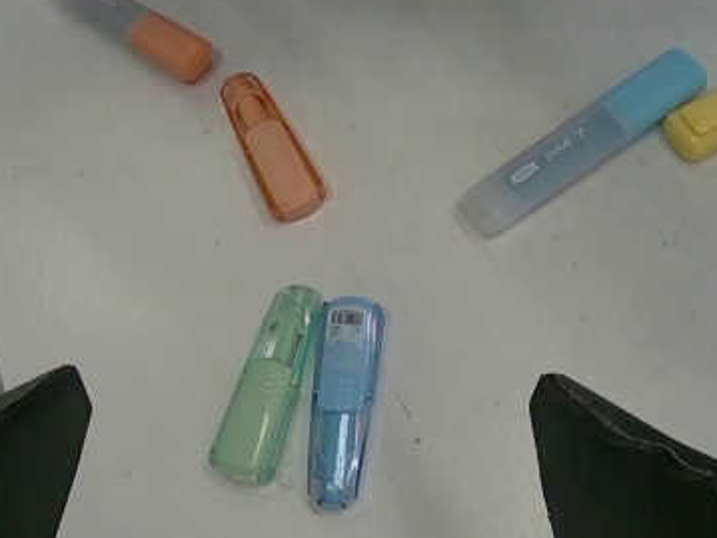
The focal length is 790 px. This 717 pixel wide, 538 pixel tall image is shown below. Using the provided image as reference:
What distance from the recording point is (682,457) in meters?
0.101

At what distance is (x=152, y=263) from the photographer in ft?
1.185

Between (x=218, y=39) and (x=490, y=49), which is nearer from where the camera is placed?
(x=490, y=49)

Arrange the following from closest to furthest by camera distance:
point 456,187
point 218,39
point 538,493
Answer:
point 538,493, point 456,187, point 218,39

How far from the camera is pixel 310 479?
0.301 meters

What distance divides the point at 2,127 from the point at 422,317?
9.74 inches

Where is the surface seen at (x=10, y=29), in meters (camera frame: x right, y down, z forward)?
(-0.195, -0.134, 0.439)

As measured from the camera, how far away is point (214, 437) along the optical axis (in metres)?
0.322

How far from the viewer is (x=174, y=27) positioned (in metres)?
0.398

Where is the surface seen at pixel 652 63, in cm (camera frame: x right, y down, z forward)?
(12.8, -9.0, 34.8)

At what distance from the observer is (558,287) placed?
1.073 ft

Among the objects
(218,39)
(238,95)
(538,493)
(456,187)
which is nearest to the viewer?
(538,493)

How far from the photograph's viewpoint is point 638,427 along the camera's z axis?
4.53 inches

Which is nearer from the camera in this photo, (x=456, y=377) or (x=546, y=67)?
(x=456, y=377)

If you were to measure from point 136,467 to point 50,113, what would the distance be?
0.198m

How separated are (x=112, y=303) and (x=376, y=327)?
4.94 inches

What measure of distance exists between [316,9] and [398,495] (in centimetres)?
25.0

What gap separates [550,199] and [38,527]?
268 millimetres

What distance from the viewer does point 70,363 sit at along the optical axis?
0.346 metres

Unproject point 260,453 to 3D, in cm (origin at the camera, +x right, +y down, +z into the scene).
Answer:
(-3.8, 7.2, 30.3)

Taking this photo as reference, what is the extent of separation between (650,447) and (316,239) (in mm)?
259

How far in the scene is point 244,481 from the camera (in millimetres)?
303

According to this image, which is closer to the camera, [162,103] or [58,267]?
[58,267]
